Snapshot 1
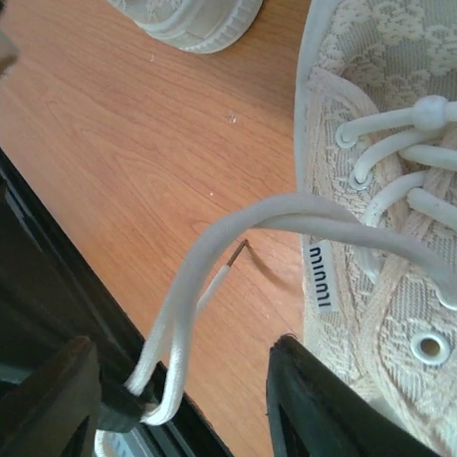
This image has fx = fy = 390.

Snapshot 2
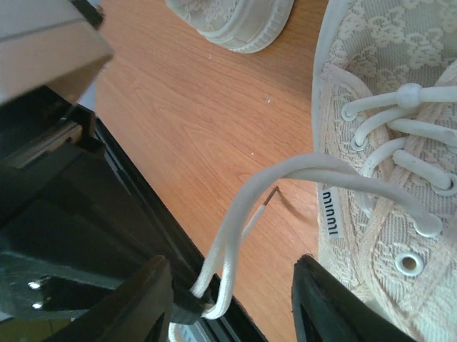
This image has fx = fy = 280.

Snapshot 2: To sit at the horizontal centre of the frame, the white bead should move left.
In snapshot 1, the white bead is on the right.
